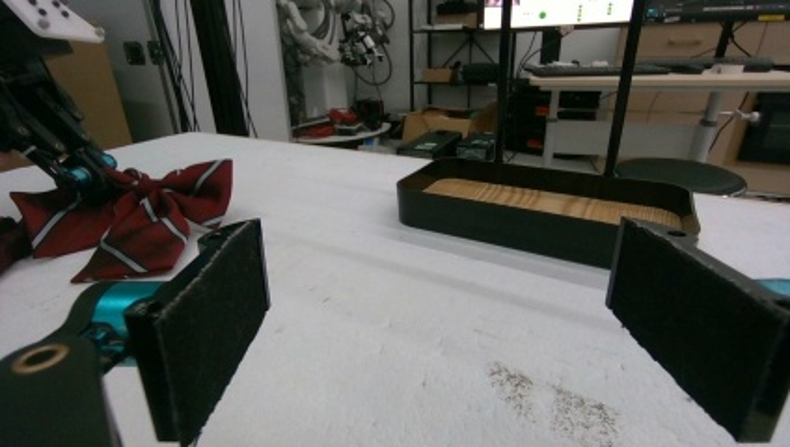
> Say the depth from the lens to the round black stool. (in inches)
approximately 41.3 inches
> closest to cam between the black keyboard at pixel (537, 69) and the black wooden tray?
the black wooden tray
